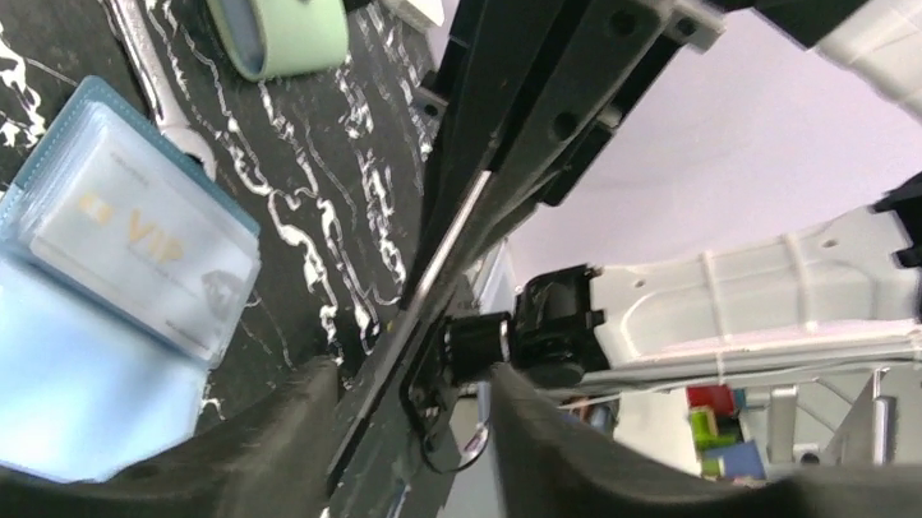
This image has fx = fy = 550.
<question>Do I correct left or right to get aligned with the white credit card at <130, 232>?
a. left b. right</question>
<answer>a</answer>
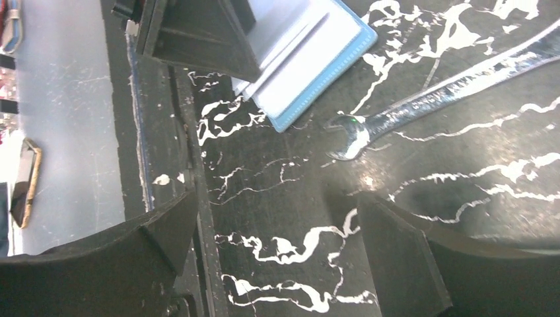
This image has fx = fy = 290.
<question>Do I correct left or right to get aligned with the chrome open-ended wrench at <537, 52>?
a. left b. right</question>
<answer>b</answer>
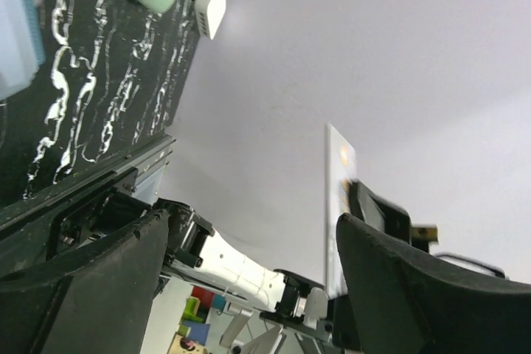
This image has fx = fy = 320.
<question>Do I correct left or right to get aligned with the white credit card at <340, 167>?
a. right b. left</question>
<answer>a</answer>
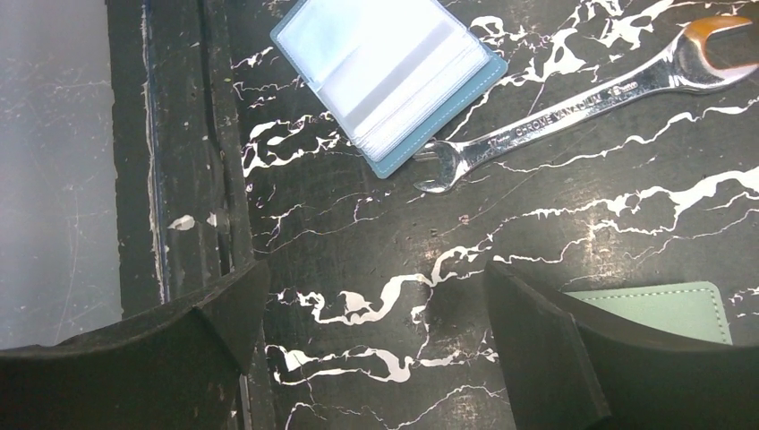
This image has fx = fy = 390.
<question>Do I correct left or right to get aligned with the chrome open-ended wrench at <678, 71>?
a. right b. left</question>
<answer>a</answer>
